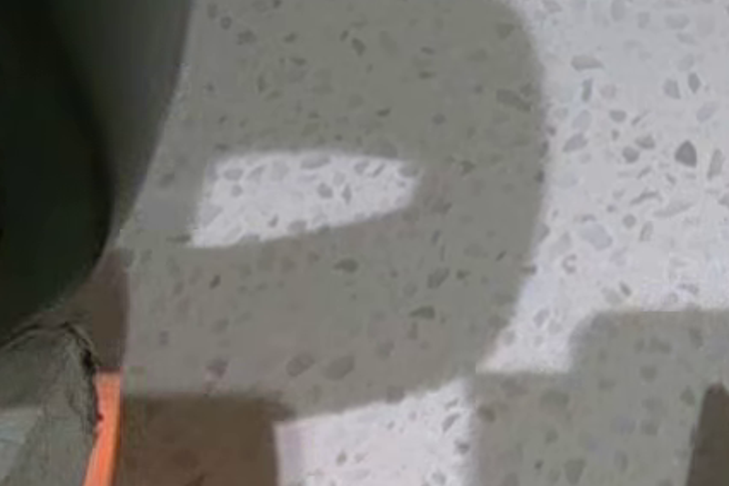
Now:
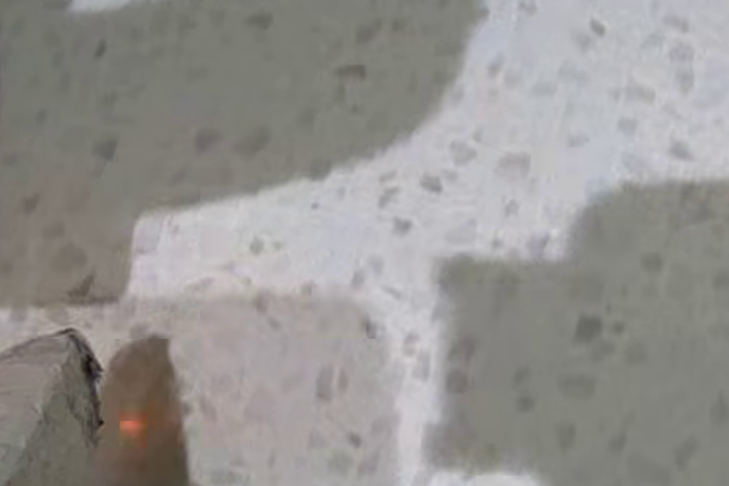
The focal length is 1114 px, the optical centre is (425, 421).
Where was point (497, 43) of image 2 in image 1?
[542, 296]
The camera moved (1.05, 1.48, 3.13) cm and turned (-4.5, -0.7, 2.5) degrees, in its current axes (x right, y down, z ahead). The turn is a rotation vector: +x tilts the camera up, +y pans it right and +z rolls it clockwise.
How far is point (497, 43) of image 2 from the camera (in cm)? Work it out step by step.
Same point in image 1: (542, 296)
Lens distortion: small
Without the rotation = (542, 296) rotated by (4.5, 0.7, -2.5) degrees = (550, 201)
Shift in y = 201 - 43 = 158 px
Pixels from centre = 201 - 421 = -220 px
Depth = (focal length · move down - pixels from centre · move ahead) / shift = (1114 · 1.48 - (-220) · 3.13) / 158 = (1648.72 - (-688.6)) / 158 = 2337.32 / 158 = 14.8 cm
